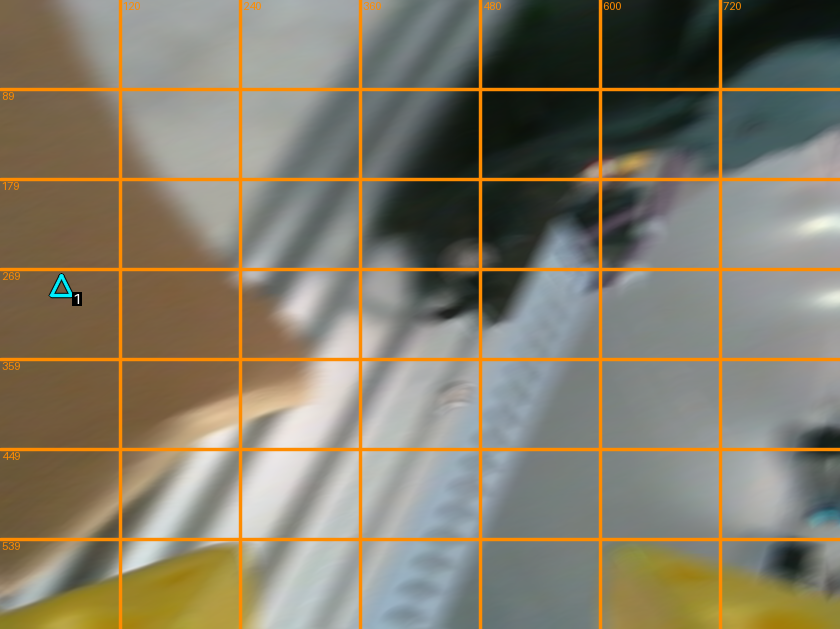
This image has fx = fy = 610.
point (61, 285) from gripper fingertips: 11 cm
